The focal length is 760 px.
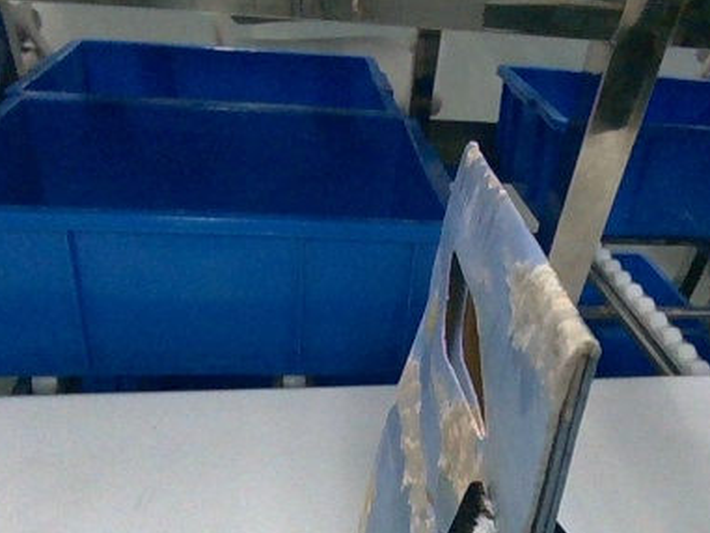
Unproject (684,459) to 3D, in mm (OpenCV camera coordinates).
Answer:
(282, 164, 606)

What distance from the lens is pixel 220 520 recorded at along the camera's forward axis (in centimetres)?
54.2

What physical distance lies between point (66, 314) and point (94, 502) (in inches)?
7.20

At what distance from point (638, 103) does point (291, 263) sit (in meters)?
0.312

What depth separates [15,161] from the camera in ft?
2.841

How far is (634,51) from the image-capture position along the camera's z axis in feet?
1.557

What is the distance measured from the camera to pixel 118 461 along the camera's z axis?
0.581 metres

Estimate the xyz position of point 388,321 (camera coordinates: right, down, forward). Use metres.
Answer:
(0.033, 0.051, 0.699)

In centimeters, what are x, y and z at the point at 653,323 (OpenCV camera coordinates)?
(36.1, 6.8, 87.7)

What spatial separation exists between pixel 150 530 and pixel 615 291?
664mm

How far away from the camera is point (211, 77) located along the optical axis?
122.1cm

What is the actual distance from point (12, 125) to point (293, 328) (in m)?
0.413

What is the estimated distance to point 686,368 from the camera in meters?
0.791

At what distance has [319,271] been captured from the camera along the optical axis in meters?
0.667

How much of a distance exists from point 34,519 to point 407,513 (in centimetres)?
47.6

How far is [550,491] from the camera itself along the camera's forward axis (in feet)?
0.242

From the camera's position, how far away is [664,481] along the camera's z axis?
0.587 metres
